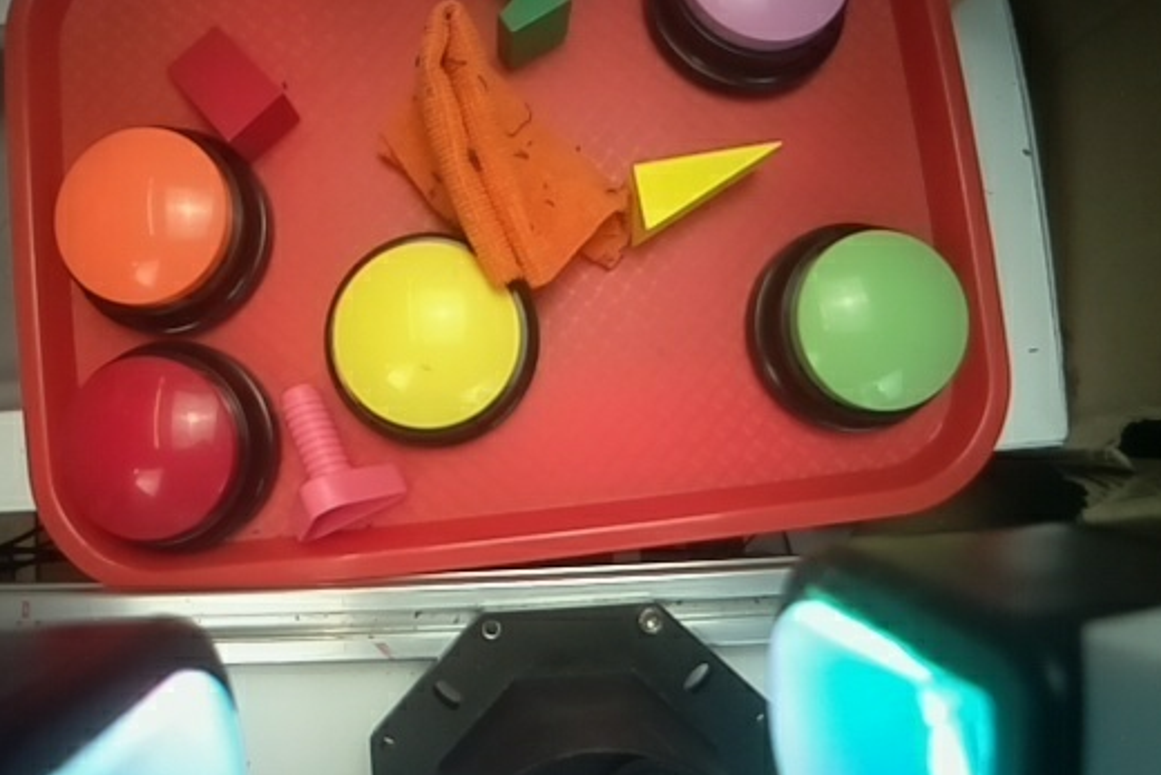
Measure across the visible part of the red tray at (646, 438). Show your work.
Physical size ≈ 41.1 cm
Edges: (16, 261), (975, 158)
Apparent size = √((975 - 16)² + (261 - 158)²) = 965 px
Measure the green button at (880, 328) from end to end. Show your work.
Physical size ≈ 7.0 cm
Edges: (880, 231), (880, 409)
Apparent size = 409 - 231 = 178 px
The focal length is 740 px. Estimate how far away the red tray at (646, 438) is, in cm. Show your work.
Depth = focal length × physical size / apparent size = 740 × 41.1 / 965 = 31.5 cm
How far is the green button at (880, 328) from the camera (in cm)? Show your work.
Depth = focal length × physical size / apparent size = 740 × 7.0 / 178 = 29.1 cm
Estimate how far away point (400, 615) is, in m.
0.294
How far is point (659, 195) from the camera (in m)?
0.282
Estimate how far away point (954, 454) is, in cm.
30.2
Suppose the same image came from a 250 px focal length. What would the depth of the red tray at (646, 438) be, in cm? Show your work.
Depth = focal length × physical size / apparent size = 250 × 41.1 / 965 = 10.6 cm
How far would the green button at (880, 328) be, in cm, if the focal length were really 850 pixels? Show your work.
Depth = focal length × physical size / apparent size = 850 × 7.0 / 178 = 33.4 cm
